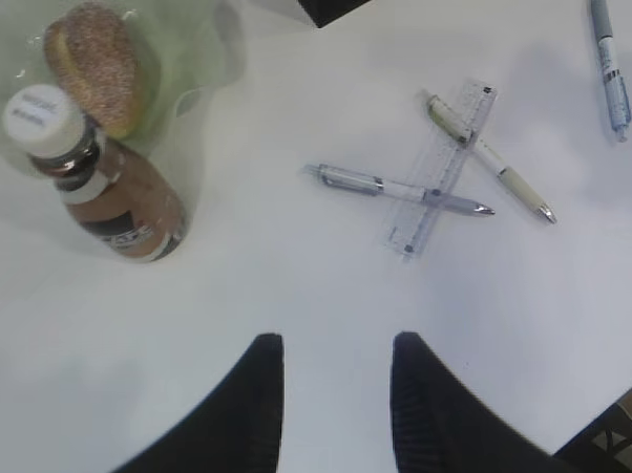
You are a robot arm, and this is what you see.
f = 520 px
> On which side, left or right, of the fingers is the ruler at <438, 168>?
Right
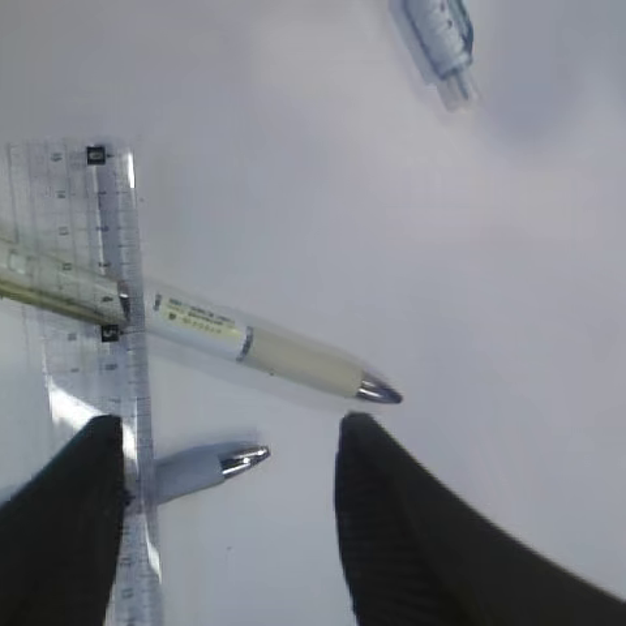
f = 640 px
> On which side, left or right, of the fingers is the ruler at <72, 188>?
Left
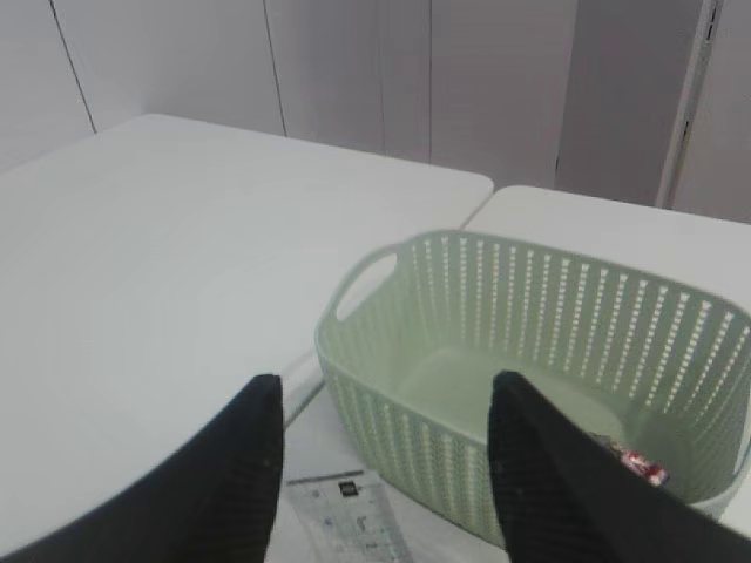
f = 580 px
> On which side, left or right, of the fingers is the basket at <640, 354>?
Right
